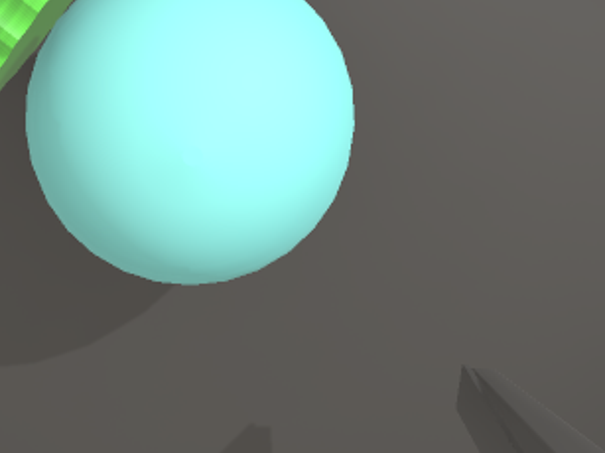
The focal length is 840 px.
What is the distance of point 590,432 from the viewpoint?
147 mm

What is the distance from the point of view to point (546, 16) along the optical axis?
12.5 centimetres

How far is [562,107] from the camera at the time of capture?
0.426 ft

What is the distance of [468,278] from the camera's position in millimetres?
136

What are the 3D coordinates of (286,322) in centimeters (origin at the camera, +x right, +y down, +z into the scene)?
(-0.3, 1.5, 13.4)

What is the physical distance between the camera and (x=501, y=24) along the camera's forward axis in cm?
12.5

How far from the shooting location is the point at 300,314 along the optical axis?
134 mm

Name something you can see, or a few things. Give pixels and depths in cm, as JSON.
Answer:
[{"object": "ball", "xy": [190, 119], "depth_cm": 8.3}]

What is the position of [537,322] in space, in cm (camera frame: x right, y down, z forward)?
(3.7, 1.5, 14.0)

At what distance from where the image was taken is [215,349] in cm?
13.3

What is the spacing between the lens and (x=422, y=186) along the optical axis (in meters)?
0.130
